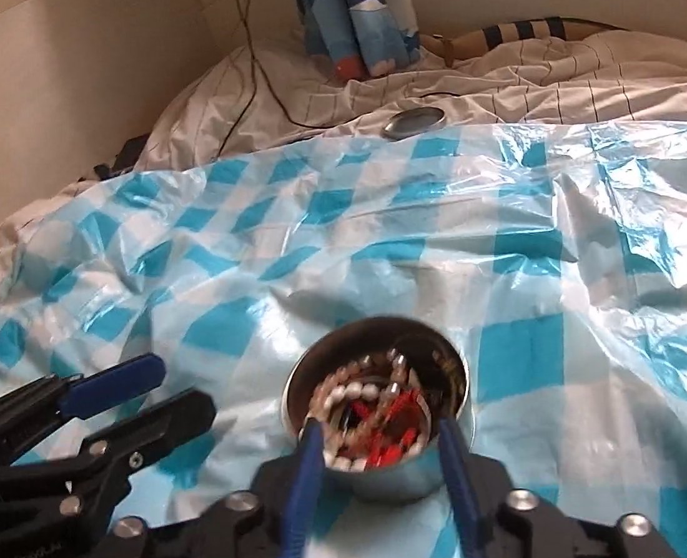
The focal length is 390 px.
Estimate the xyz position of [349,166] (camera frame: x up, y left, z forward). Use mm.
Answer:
(152, -6, 502)

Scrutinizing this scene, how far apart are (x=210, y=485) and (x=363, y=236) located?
0.846 feet

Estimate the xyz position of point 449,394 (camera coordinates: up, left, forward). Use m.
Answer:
(-0.058, -0.054, 0.184)

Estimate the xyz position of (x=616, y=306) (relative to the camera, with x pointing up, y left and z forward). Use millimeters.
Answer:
(-12, -183, 212)

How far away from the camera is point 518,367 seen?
20.3 centimetres

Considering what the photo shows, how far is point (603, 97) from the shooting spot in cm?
43.0

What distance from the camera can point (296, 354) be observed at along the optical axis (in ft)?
0.902

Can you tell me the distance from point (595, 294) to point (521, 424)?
0.120m

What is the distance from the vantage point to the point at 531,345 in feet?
0.683

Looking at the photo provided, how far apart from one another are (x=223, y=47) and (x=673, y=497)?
1.329 m

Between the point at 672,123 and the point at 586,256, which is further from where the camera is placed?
the point at 672,123

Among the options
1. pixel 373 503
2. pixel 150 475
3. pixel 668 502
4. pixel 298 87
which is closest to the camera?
pixel 668 502

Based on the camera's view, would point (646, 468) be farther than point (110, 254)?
No

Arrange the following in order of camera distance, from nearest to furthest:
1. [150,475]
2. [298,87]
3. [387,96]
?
[150,475], [387,96], [298,87]

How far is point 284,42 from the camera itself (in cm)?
78.0

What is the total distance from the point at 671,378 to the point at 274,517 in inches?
8.33

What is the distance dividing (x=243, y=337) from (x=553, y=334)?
0.705ft

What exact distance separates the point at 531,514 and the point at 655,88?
25.09 inches

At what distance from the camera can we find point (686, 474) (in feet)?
0.354

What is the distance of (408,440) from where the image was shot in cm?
18.4

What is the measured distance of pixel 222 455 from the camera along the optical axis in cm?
22.2

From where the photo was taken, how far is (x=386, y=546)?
149 millimetres

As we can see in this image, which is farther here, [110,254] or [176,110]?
[176,110]
